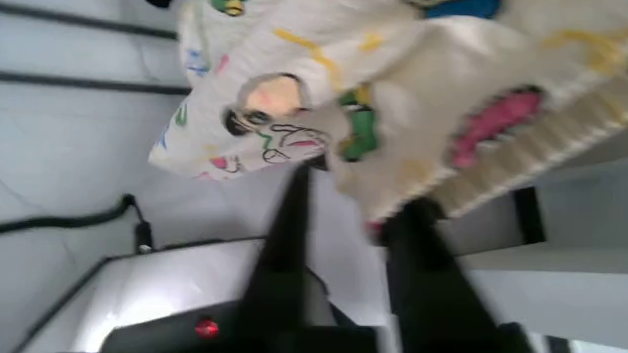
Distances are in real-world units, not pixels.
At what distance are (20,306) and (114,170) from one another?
0.908ft

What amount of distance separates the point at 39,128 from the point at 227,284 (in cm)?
48.8

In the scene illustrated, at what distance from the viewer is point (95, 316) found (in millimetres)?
406

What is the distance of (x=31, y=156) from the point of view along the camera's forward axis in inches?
23.92

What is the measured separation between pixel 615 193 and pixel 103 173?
59.14 inches

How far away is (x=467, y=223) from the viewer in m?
1.179

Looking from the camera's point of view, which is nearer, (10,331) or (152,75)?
(10,331)

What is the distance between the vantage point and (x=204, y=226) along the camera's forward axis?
2.424 ft

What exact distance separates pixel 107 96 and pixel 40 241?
12.25 inches

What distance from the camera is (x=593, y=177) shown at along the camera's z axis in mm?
1132

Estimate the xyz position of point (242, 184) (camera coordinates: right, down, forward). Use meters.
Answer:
(-0.174, 0.019, 0.806)

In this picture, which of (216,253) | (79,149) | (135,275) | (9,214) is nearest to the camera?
(135,275)

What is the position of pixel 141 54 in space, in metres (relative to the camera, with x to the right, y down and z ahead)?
(-0.392, -0.277, 0.743)

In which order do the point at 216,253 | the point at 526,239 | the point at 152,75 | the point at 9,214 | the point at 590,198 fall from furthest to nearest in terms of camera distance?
the point at 526,239 > the point at 590,198 > the point at 152,75 > the point at 9,214 > the point at 216,253

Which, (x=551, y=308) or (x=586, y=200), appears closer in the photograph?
(x=551, y=308)

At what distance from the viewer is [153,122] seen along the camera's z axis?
2.385 feet

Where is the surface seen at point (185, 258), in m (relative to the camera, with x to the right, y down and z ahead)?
(-0.185, 0.119, 0.472)

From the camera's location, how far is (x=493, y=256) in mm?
891

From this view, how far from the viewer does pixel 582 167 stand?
1.044 meters

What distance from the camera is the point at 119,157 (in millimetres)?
680

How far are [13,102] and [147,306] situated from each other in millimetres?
494

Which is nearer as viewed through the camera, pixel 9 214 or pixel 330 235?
pixel 9 214

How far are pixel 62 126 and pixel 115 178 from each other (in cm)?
13.8
